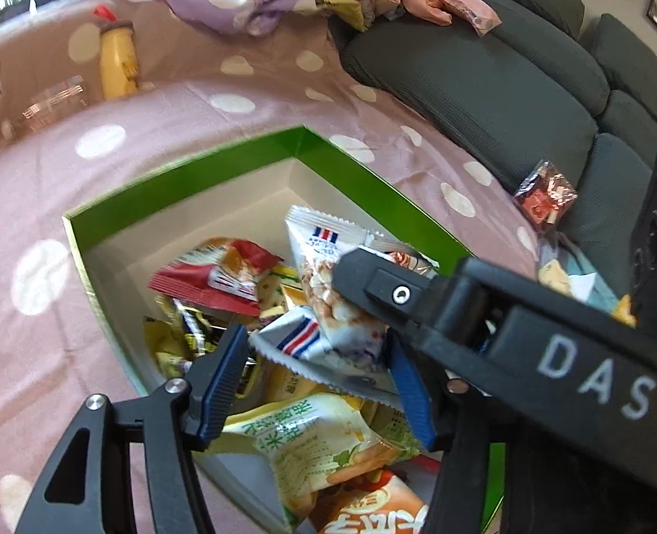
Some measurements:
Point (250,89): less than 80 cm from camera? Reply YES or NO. YES
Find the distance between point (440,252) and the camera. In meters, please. 0.201 m
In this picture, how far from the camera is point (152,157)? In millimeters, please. 246 mm
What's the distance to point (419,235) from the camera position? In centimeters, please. 20.6 cm
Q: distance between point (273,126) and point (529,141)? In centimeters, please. 52.8 cm
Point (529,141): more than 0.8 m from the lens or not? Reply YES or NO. NO
